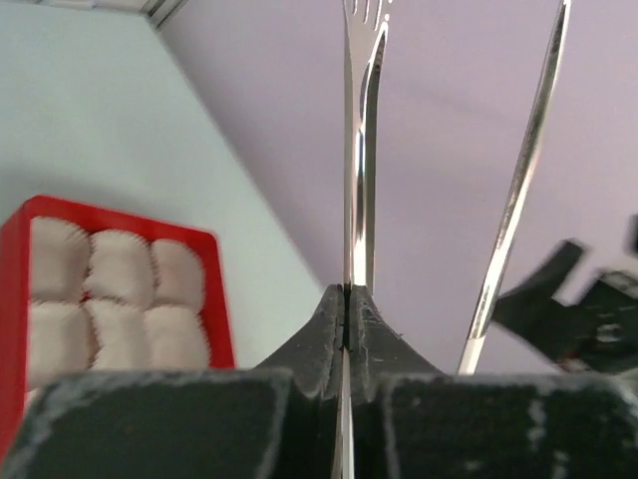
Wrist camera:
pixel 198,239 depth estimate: 54 centimetres
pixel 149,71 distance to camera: 65 centimetres
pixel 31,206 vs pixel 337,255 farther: Pixel 337,255
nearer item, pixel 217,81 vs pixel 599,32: Pixel 599,32
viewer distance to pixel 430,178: 66 centimetres
